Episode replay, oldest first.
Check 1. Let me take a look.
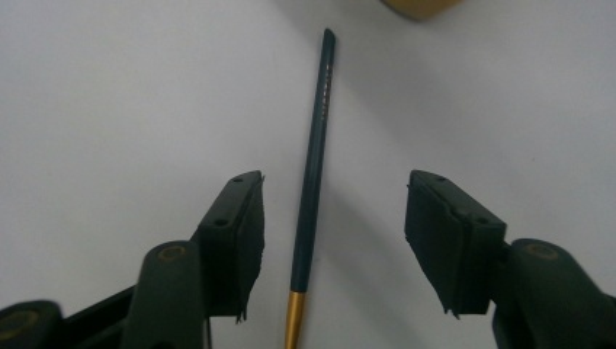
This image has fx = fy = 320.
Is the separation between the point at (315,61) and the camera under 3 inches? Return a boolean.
False
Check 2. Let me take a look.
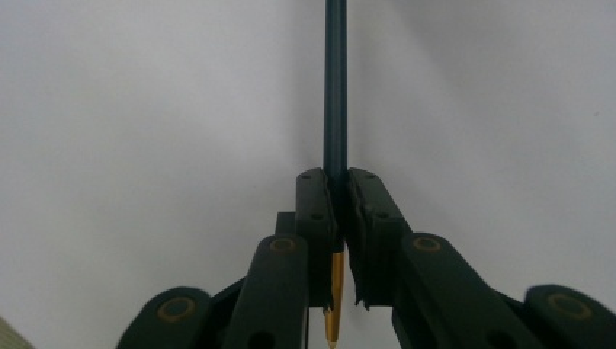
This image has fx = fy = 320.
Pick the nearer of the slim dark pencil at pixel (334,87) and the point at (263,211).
slim dark pencil at pixel (334,87)
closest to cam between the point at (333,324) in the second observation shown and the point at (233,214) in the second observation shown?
point at (333,324) in the second observation shown
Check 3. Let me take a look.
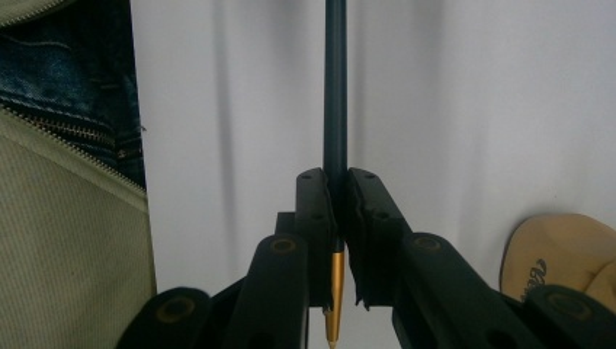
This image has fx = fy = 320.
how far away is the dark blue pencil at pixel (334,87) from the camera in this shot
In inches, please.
3.4
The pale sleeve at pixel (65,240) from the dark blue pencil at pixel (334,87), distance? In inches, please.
7.2
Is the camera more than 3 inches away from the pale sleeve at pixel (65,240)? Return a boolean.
True
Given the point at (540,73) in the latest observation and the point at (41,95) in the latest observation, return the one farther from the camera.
point at (540,73) in the latest observation
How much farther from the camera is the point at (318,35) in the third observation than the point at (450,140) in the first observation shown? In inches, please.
1.9
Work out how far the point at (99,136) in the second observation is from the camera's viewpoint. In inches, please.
4.8
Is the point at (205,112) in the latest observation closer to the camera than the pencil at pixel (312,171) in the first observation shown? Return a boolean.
False
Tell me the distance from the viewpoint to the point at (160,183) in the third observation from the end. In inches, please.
5.4
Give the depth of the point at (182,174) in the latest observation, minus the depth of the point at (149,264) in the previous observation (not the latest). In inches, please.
2.5
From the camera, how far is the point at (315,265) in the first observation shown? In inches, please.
5.5
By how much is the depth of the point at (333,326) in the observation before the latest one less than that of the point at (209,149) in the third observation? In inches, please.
3.7
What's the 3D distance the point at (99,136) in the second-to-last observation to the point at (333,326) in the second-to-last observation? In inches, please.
4.4
